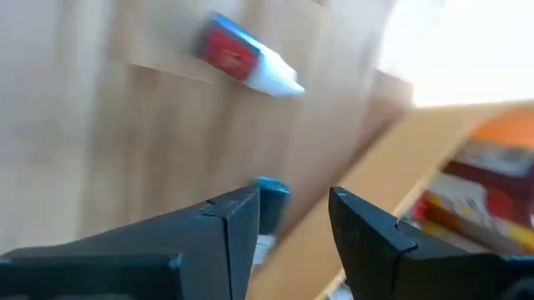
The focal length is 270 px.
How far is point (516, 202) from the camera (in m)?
0.116
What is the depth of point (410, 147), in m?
0.145
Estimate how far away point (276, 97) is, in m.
0.129
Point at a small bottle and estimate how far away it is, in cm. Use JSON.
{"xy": [230, 49], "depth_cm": 9.9}
